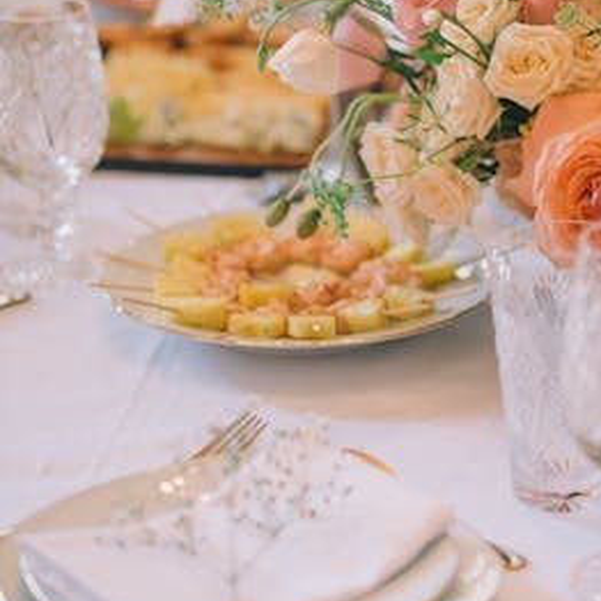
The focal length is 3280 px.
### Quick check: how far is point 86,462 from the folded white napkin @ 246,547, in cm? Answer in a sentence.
Taking depth into account, point 86,462 and the folded white napkin @ 246,547 are 20 cm apart.

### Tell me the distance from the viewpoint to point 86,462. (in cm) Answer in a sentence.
In this image, the depth of point 86,462 is roughly 167 cm.

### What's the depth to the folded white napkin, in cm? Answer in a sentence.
The estimated depth of the folded white napkin from the camera is 149 cm.

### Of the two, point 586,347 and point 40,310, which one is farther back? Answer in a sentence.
Of point 586,347 and point 40,310, the more distant from the viewpoint is point 40,310.

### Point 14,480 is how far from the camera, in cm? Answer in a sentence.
Point 14,480 has a depth from the camera of 164 cm.

